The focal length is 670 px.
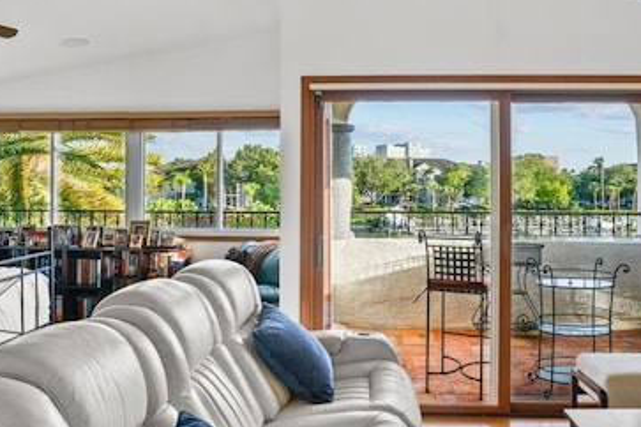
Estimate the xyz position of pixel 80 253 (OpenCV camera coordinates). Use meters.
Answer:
(-2.25, 0.38, 6.40)

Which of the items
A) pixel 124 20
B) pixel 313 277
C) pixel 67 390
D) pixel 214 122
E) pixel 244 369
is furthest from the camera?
pixel 214 122

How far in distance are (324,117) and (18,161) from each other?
4.20m

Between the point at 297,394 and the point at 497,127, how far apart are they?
2.10 metres

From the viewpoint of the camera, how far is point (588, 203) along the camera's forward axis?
159 inches

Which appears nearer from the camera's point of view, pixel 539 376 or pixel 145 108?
pixel 539 376

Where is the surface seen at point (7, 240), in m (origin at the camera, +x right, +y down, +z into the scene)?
(-2.95, 0.26, 6.48)

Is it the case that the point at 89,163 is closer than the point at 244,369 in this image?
No

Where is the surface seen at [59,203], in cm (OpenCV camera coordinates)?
(-260, -9, 682)

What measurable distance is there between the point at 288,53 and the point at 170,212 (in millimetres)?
3146

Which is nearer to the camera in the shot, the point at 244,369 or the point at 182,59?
the point at 244,369

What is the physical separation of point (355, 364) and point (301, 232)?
0.95 meters

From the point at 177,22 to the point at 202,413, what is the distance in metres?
4.30

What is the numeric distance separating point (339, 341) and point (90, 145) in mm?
4374

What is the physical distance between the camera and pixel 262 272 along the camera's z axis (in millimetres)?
5697

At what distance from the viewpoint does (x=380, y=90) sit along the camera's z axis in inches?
157

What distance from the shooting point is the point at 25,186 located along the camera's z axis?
6893 millimetres

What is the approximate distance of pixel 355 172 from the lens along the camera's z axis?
413 cm

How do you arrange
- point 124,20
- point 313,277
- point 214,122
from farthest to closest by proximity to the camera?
point 214,122
point 124,20
point 313,277

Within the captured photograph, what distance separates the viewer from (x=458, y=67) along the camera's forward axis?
387 cm

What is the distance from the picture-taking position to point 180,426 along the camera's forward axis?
1.69 metres

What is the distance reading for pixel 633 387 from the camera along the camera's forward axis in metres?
3.23

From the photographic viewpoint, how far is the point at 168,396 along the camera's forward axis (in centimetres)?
199
